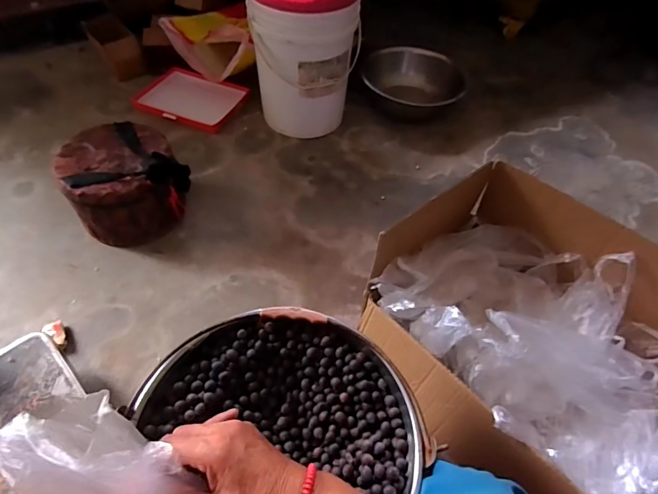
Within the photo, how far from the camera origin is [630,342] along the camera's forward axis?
0.722 metres

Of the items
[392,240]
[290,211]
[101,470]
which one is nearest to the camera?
[101,470]

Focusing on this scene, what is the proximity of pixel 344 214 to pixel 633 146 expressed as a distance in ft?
3.512

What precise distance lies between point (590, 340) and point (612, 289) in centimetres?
9.6

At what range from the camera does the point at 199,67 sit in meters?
1.391

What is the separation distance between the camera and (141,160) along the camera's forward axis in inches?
36.24

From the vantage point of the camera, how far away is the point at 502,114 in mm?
1418

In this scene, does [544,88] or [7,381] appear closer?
[7,381]

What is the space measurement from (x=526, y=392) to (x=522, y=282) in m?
0.185

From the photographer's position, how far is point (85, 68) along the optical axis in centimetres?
138.2

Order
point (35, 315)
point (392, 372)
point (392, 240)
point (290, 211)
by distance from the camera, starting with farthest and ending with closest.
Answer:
point (290, 211) > point (35, 315) > point (392, 240) > point (392, 372)

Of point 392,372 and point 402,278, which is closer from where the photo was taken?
point 392,372

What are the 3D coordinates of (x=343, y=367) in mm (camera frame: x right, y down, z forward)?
(19, 162, 557)

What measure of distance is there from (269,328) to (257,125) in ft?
2.935

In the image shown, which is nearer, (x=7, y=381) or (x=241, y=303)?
(x=7, y=381)

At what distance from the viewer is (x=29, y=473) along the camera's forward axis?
24.2cm

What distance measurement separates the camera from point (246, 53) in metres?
1.238

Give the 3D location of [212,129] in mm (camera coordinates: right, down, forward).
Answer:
(-359, -359, 1271)

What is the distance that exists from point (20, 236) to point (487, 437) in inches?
42.53

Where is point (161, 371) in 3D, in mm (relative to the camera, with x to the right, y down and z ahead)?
(-208, 155, 514)

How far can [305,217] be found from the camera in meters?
1.088

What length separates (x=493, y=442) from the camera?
0.615m

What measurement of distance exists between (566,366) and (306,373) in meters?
0.403
